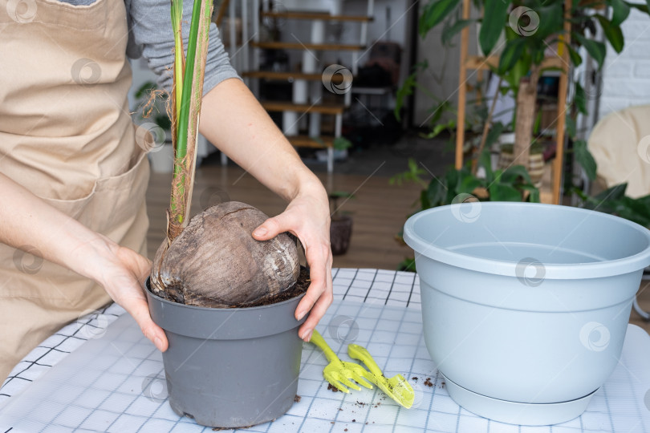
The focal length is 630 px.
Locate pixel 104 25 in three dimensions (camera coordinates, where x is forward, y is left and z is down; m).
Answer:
(0.86, 0.30, -0.26)

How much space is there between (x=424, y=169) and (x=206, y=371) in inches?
172

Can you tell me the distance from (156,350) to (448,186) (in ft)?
4.05

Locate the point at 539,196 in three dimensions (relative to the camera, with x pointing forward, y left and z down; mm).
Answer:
(1939, -660, -63)

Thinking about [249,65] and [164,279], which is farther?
[249,65]

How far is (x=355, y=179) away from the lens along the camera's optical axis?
4.66 meters

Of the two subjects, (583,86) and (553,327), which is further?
(583,86)

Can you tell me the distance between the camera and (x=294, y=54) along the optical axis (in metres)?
7.08

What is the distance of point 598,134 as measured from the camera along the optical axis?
2.38 m

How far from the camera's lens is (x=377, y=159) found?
18.1ft

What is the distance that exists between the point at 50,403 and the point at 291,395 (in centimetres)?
25

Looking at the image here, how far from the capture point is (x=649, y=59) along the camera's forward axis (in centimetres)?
299

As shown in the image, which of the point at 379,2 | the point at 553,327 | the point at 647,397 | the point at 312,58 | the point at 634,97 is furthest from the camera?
the point at 379,2

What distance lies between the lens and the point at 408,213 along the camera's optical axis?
3.70m

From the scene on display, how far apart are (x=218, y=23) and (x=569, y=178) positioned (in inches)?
113

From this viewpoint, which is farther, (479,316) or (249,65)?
(249,65)

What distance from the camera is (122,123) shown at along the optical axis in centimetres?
96

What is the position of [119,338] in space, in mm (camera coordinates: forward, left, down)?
(821, 267, 159)

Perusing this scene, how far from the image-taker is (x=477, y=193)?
199 centimetres

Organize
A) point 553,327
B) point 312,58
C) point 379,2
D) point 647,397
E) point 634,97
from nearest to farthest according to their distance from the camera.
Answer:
1. point 553,327
2. point 647,397
3. point 634,97
4. point 312,58
5. point 379,2

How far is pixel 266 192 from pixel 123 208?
3.24 meters

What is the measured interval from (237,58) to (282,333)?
5306 millimetres

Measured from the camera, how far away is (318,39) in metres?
5.41
